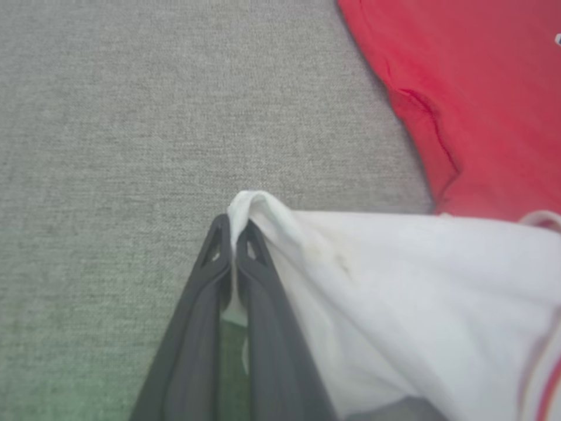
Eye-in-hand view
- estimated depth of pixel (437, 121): 132 millimetres.
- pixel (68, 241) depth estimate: 92 millimetres.
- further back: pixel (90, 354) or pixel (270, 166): Pixel (270, 166).
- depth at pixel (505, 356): 95 millimetres.
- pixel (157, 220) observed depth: 99 millimetres.
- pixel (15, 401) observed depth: 74 millimetres.
